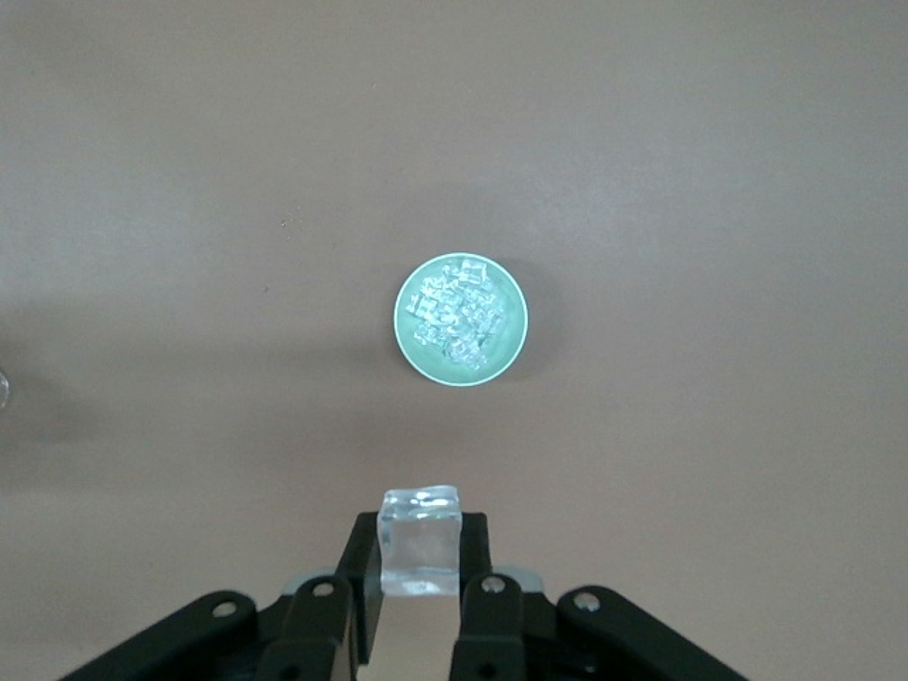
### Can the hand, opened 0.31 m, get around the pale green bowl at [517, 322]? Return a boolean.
True

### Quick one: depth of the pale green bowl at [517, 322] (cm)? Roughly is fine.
About 56 cm.

